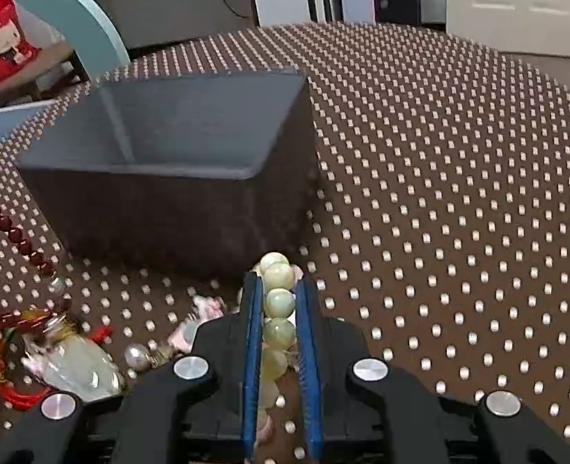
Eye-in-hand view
Looking at point <46, 157> and point <466, 389>, the one further back is point <46, 157>.
Looking at point <95, 175> and point <175, 437>, the one further back is point <95, 175>.
Looking at point <500, 0> and point <452, 414>, the one further back is point <500, 0>.
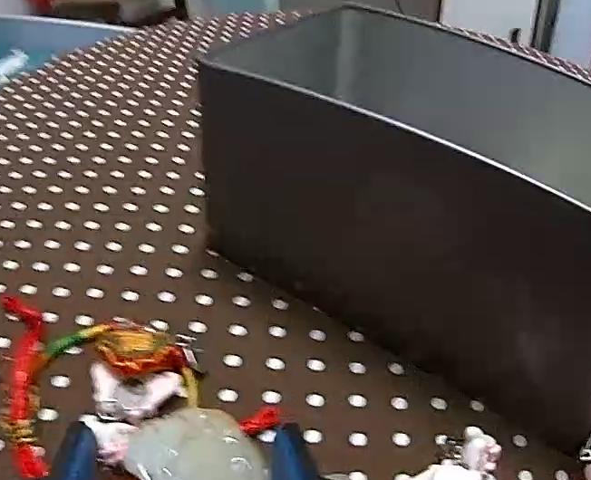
Looking at point <489, 17> and point <37, 346>, the one further back is point <489, 17>.
Looking at point <220, 358> and point <270, 435>, the one further back is point <220, 358>.
Looking at point <469, 304> and point <586, 273>, the one further back is point <469, 304>.
